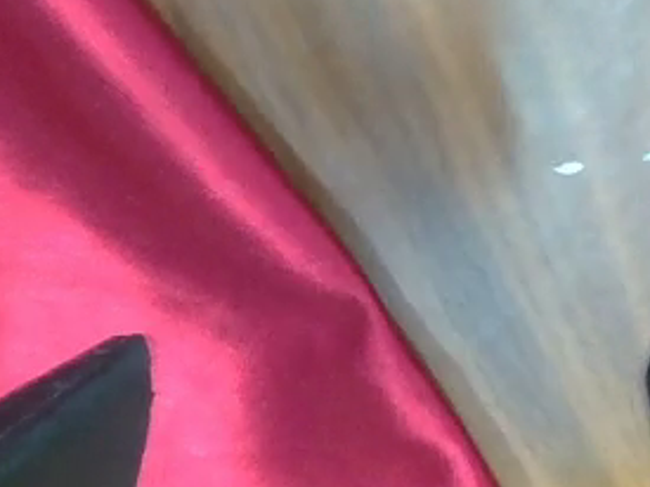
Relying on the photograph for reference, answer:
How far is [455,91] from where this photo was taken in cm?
18.3

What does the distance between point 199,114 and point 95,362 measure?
0.065 metres

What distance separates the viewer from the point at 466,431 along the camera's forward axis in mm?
218

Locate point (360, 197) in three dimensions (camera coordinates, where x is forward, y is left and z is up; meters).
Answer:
(0.191, -0.007, 0.009)

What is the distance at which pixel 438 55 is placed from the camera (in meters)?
0.179

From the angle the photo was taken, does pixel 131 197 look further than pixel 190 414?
No

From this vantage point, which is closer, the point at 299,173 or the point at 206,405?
the point at 299,173

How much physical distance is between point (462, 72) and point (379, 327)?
0.058m

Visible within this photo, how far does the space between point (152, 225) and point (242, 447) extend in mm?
58

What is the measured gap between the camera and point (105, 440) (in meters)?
0.129

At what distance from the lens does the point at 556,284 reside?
20.3 centimetres

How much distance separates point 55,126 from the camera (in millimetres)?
181

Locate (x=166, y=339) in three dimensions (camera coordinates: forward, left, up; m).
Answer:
(0.202, 0.033, -0.020)

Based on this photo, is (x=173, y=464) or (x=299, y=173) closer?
(x=299, y=173)

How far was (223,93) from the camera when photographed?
0.592ft

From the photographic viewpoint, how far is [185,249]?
0.193 metres

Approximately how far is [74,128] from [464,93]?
0.248ft

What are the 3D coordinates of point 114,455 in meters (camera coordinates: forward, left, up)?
(0.132, 0.029, -0.029)

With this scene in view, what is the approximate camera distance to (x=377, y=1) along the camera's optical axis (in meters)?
0.175

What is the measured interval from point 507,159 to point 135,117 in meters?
0.074

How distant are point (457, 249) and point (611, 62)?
5.0cm
